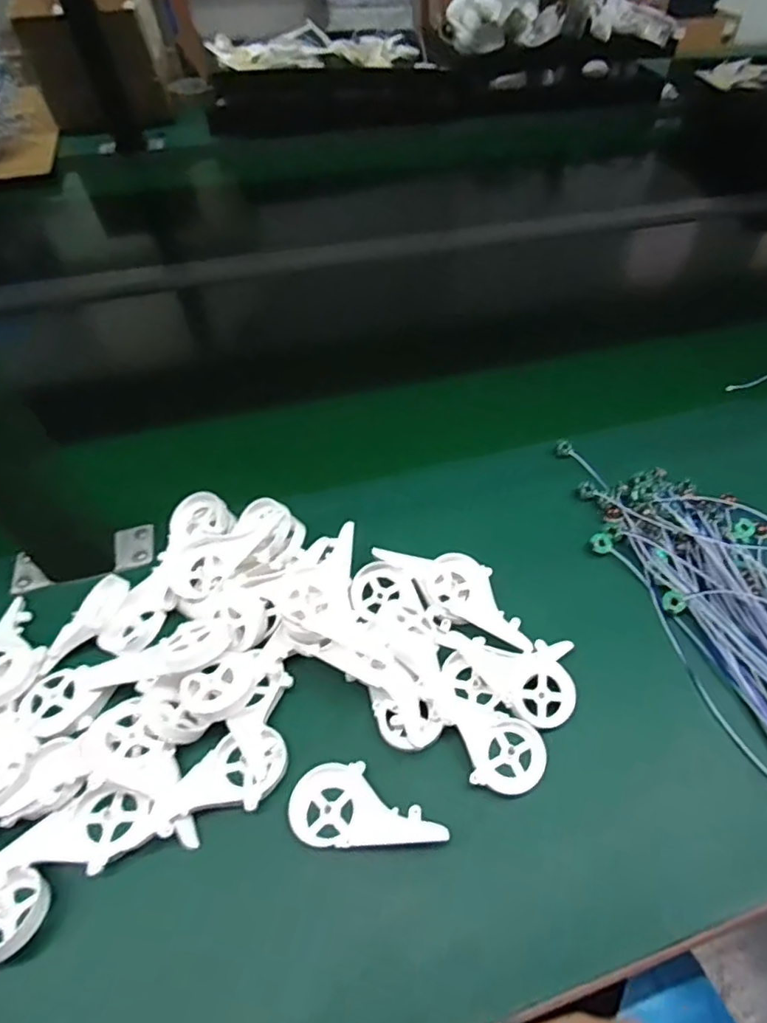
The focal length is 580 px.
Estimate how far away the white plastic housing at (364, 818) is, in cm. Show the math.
Opposite edges: (293, 834), (444, 826)
Actual size ≈ 9.1 cm
Size in the image = √((444 − 293)² + (834 − 826)²) = 151 px
Depth = focal length × actual size / size in the image = 580 × 9.1 / 151 = 35.0 cm
